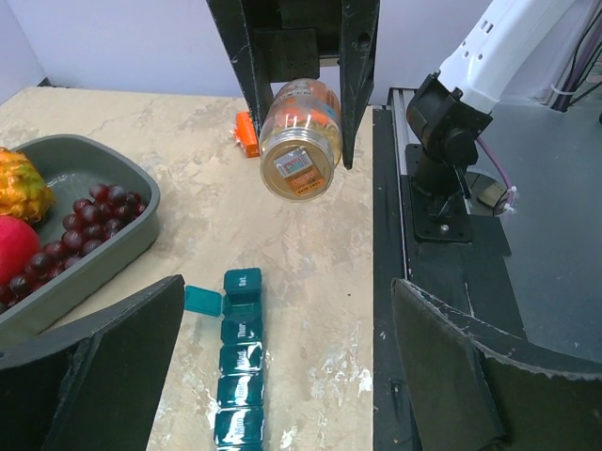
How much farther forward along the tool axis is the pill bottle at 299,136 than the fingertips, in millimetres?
80 mm.
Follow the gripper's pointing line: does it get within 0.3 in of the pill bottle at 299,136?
No.
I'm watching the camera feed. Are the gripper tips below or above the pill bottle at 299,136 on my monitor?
Below.
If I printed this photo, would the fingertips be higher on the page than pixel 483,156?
No.
